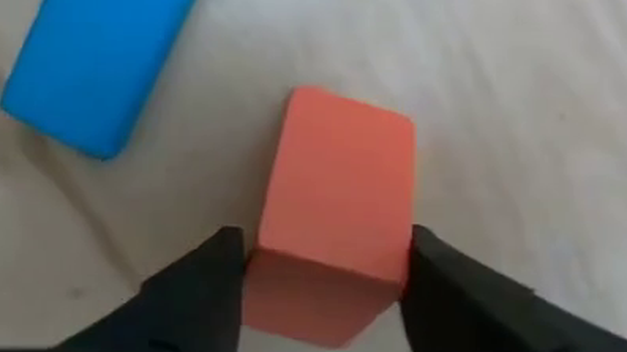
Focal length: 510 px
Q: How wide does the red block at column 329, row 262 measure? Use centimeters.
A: 2.8 centimeters
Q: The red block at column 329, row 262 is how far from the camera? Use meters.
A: 0.091 meters
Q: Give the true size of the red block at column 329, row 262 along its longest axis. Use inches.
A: 2.1 inches
